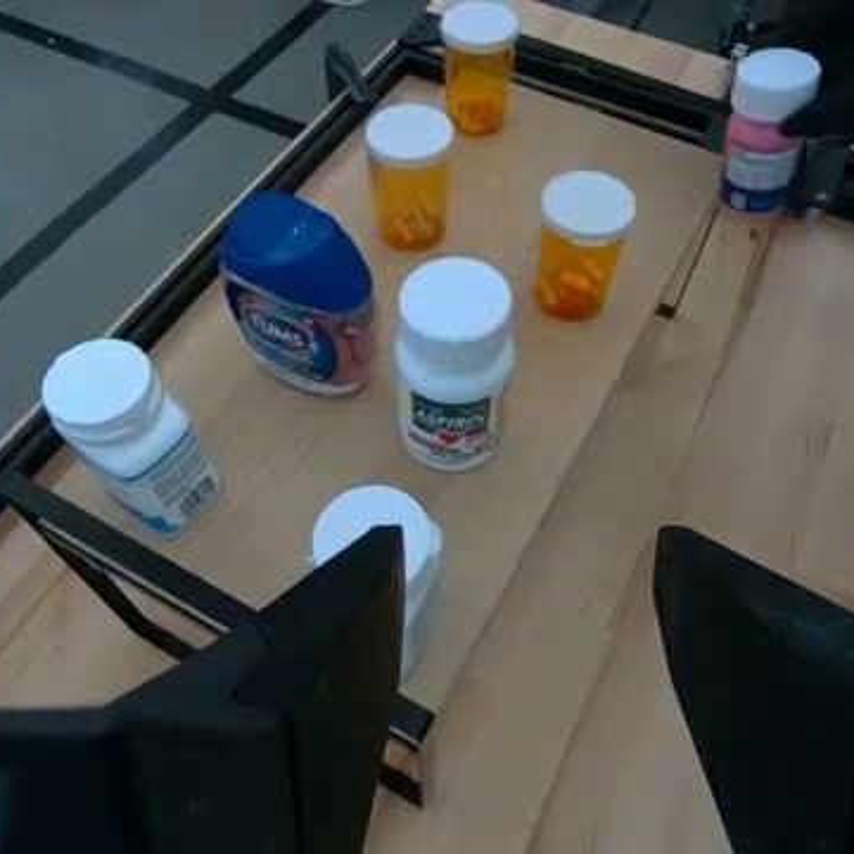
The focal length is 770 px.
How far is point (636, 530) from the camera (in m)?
0.51
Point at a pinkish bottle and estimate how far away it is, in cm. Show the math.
Position in the image: (779, 69)
Endpoints: (744, 208), (785, 47)
Size in pixels = sqrt((785 - 744)^2 + (208 - 47)^2) = 166 px
Physical size: about 7.9 cm
Distance from the camera = focal length * physical size / size in pixels = 770 * 7.9 / 166 = 36.6 cm
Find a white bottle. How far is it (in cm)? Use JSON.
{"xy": [115, 413], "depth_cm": 27.3}
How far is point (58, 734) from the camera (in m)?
0.04
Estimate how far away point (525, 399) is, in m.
0.38
